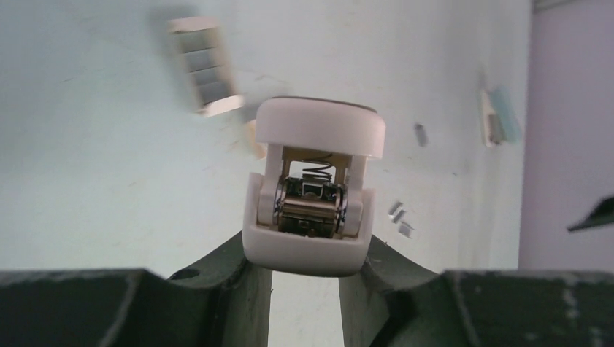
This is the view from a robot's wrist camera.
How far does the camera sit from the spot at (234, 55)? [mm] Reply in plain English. Relative to the camera, the spot at (234, 55) sits at a depth of 241 millimeters.
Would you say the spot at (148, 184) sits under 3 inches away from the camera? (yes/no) No
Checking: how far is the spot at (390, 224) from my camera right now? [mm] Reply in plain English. The camera sees the spot at (390, 224) at a depth of 384 millimeters.
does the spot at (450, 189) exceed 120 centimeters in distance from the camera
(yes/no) No
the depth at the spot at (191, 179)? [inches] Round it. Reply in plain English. The spot at (191, 179) sits 9 inches from the camera.
